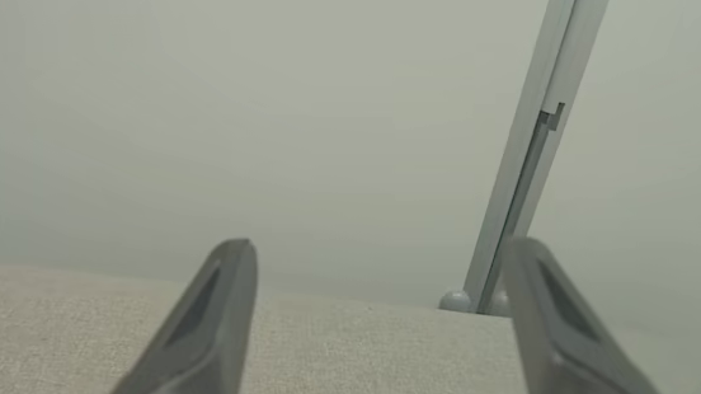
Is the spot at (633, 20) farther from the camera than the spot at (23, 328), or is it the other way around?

the spot at (633, 20)

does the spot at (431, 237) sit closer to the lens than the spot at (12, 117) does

nope

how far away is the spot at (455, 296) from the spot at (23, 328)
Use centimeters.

50.7cm

